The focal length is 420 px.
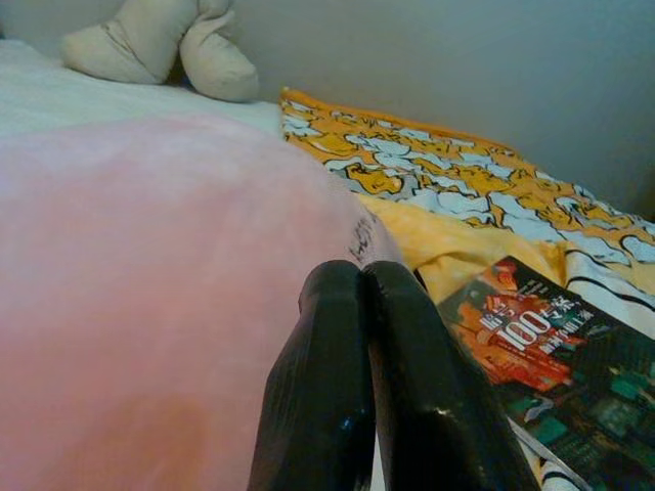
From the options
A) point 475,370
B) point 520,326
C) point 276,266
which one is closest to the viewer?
point 475,370

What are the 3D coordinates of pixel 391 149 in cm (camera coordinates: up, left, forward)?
(21.8, -15.5, 98.9)

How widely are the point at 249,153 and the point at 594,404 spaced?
0.994ft

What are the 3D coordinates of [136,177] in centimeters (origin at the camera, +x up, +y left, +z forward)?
(3.0, 9.3, 19.8)

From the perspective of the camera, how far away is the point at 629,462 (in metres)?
0.262

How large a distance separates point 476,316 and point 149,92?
93.8 cm

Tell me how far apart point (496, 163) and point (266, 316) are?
3.590 ft

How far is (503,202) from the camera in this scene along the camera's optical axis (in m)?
0.804

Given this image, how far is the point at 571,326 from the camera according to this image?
0.351m

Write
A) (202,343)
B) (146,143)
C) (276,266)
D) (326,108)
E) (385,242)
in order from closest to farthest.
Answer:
(202,343), (276,266), (146,143), (385,242), (326,108)

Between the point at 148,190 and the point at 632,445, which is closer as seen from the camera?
the point at 148,190

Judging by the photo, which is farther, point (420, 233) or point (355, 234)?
point (420, 233)

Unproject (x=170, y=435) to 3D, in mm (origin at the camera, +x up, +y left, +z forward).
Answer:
(-60, 48, 124)

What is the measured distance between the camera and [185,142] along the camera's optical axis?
24.8cm

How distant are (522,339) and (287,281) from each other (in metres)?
0.253

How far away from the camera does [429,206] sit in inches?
26.92

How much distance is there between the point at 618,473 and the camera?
0.848ft

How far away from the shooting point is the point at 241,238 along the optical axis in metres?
0.192

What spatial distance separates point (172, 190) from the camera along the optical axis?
19.8cm

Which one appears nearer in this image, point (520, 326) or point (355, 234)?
point (355, 234)

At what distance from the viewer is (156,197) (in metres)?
0.190

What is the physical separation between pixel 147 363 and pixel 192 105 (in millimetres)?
942

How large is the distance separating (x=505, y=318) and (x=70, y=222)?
34.1 cm
